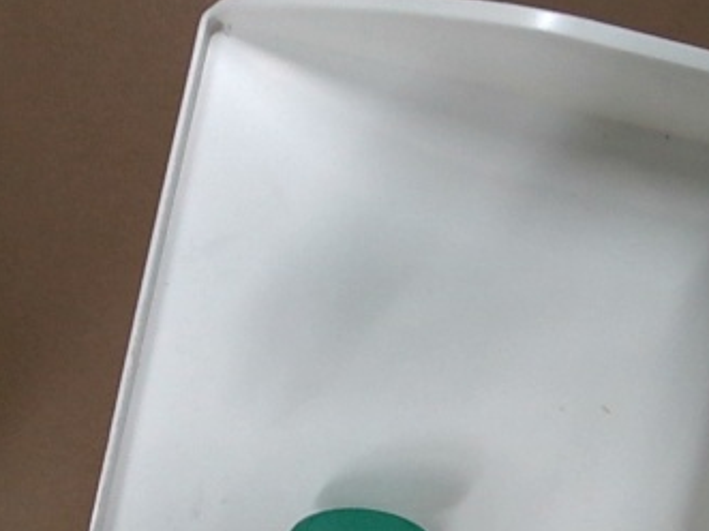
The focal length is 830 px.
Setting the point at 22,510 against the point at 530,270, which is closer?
the point at 530,270

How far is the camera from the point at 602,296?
231mm

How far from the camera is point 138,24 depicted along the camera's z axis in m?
0.31

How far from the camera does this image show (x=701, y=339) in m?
0.23

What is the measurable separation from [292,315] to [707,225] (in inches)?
4.69

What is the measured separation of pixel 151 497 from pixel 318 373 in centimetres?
5.6

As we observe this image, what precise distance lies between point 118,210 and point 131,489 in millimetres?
120

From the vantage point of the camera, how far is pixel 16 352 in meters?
0.31

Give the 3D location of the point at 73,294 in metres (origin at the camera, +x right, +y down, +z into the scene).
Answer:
(-0.104, 0.011, 0.309)

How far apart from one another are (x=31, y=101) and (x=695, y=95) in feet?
0.75

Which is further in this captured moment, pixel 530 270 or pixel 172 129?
pixel 172 129

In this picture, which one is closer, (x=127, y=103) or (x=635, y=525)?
(x=635, y=525)

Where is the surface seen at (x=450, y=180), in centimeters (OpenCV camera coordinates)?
(2.7, -2.3, 22.8)

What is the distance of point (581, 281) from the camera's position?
23.1 centimetres

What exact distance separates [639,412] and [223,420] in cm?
11.6

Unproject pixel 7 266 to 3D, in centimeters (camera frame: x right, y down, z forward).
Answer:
(-12.8, 0.0, 30.8)

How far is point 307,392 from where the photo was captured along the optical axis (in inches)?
8.96

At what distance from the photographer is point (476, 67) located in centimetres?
21.0

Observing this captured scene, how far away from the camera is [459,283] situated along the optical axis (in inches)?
9.02

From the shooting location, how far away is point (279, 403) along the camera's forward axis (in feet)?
0.74

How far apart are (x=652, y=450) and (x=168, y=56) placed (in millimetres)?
214
